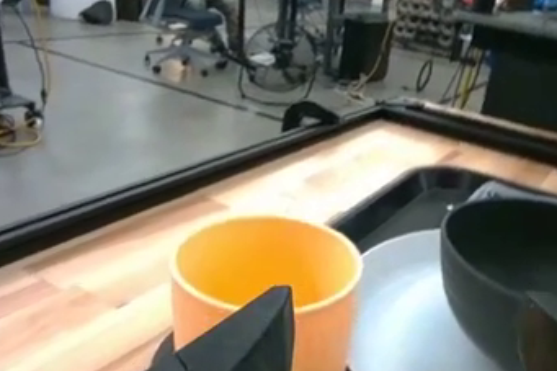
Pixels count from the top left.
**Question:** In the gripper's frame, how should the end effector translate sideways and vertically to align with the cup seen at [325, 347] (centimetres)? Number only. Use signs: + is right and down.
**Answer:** -2.5, 7.4

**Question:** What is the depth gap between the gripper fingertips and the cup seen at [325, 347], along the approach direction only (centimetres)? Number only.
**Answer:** 9.7

